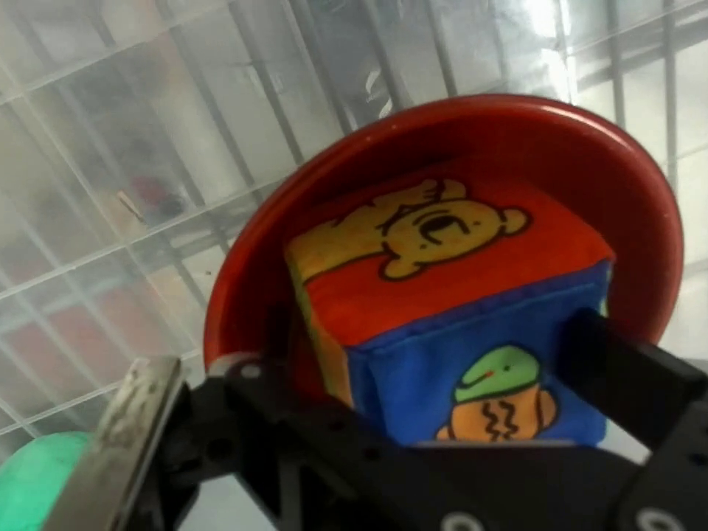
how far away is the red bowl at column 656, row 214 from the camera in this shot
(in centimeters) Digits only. 16.9
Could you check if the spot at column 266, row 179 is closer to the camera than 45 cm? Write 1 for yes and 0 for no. 1
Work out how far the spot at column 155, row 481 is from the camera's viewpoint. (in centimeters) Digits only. 8.5
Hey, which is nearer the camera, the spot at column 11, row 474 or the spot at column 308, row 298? spot at column 308, row 298
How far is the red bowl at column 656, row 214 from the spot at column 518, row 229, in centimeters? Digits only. 5.4
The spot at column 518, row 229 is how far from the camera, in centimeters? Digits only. 14.6
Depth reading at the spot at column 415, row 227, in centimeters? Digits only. 15.1
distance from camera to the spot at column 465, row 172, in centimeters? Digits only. 16.6
